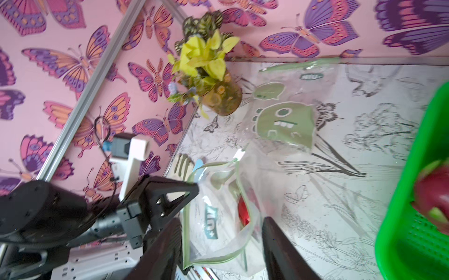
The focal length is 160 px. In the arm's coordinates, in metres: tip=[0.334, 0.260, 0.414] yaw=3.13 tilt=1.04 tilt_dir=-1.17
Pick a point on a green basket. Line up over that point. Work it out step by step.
Green basket: at (407, 263)
Where the gripper would land: (313, 221)
Gap right in the picture ~ 0.143 m
Gap up in the picture ~ -0.063 m
Picture right, in the arm's axes = (cos(yaw), sin(yaw)) = (cos(3.13), sin(3.13)) = (-1.000, 0.012)
Picture up, in the arm's axes = (-sin(yaw), cos(yaw)) = (-0.012, -1.000)
Move = gap right * picture right + gap up * picture up = 0.143 * (-1.000, 0.012) + (-0.063) * (-0.012, -1.000) = (-0.142, 0.065) m
Target = tip + move = (0.334, 0.260) + (-0.142, 0.065) = (0.192, 0.325) m
Distance to move = sqrt((-0.142)**2 + 0.065**2) = 0.156 m
Lined up already (within 0.02 m)? 0.156 >= 0.02, so no
